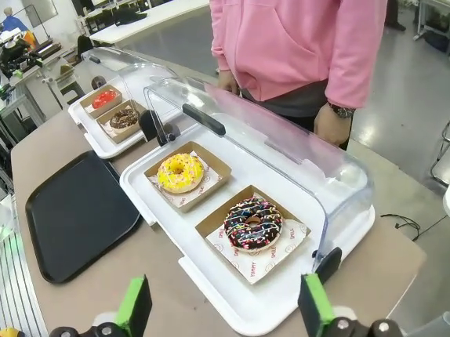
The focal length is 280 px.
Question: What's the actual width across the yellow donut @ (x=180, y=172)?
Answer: 9.2 cm

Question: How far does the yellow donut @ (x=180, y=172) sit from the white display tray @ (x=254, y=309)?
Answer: That's roughly 31.3 cm.

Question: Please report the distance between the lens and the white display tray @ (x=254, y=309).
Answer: 38.5 cm or so.

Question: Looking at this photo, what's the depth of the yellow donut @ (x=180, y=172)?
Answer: Estimated at 57.8 cm.

